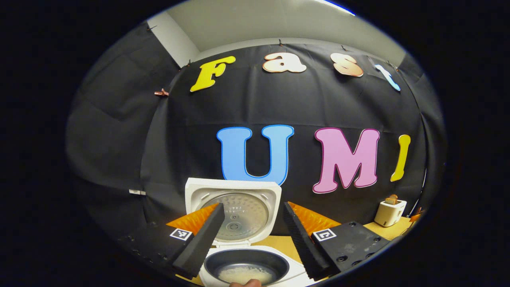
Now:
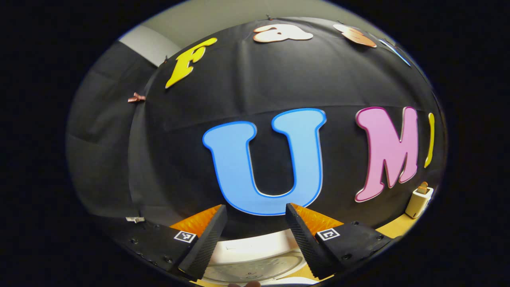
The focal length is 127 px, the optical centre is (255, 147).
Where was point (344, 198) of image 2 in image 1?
[306, 188]
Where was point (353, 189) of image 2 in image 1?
[311, 182]
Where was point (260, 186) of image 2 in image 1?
[249, 169]
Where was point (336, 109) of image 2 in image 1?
[303, 127]
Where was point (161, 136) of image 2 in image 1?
[181, 128]
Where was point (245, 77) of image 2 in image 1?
[251, 98]
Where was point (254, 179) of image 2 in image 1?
[246, 164]
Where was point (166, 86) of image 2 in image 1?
[191, 90]
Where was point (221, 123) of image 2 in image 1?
[230, 126]
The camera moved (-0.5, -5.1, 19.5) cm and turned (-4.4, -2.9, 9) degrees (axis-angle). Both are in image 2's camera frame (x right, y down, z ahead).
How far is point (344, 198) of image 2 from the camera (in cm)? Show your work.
Same point in image 1: (306, 188)
Lens distortion: too large to triangulate
Estimated depth ≈ 25.1 cm
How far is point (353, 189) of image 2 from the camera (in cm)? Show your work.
Same point in image 1: (311, 182)
Lens distortion: too large to triangulate
Estimated depth ≈ 24.5 cm
